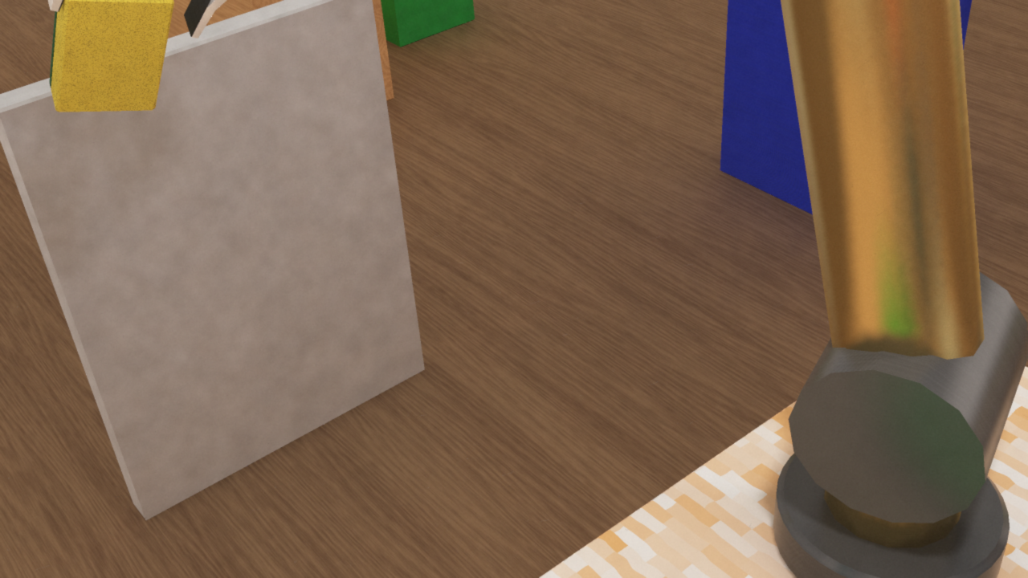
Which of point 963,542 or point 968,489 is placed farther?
point 963,542

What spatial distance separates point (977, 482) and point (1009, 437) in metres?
0.21

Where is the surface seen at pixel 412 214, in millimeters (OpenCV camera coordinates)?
(-238, -174, 2708)

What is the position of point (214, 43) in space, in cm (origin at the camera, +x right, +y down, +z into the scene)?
(-43.1, -35.3, 166.1)

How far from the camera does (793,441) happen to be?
0.62 metres

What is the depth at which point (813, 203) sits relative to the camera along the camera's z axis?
22.35 inches

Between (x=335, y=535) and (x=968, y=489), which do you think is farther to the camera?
(x=335, y=535)

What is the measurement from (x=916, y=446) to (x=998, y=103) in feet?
8.73

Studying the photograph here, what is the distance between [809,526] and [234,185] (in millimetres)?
1307

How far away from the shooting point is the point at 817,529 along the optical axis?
66.0cm

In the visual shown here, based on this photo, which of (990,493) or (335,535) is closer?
(990,493)

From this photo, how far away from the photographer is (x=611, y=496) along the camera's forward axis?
194.2 centimetres

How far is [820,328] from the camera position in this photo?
2.27m

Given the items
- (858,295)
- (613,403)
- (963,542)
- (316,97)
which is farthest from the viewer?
(613,403)

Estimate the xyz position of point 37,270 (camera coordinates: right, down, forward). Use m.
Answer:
(-1.079, -0.041, 2.615)

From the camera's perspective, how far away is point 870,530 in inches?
25.44

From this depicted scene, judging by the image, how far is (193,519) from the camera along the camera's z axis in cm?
196.0

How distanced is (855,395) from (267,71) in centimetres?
133.3

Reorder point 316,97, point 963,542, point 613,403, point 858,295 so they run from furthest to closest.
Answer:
point 613,403 > point 316,97 > point 963,542 > point 858,295

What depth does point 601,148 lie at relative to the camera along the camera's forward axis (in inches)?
114.32

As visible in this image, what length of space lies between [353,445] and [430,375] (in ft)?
0.74

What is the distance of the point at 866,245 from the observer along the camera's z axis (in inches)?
21.55

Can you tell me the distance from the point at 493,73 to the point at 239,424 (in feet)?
5.27
